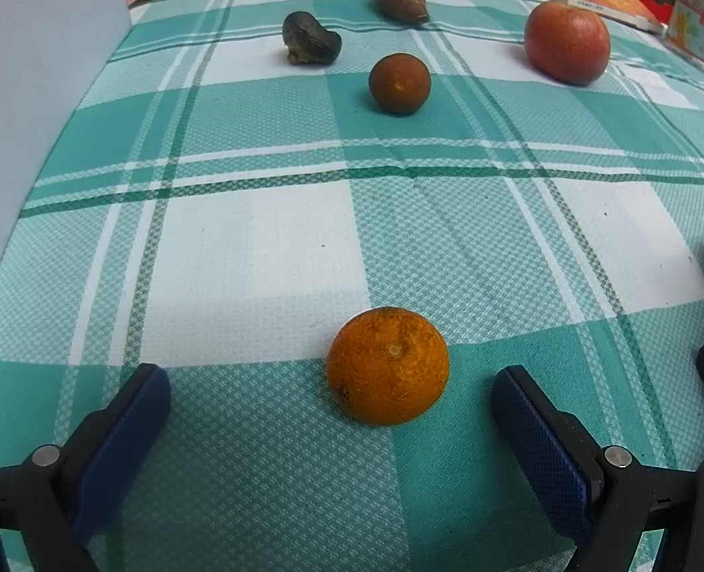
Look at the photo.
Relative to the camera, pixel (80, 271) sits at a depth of 13.4 cm.
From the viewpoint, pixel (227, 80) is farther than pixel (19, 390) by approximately 11.3 cm.
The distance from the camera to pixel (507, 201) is 16.1 cm.
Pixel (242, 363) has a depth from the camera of 11.8 cm.
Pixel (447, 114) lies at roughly 19.8 cm from the camera.
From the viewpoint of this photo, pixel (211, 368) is 11.7 cm away.
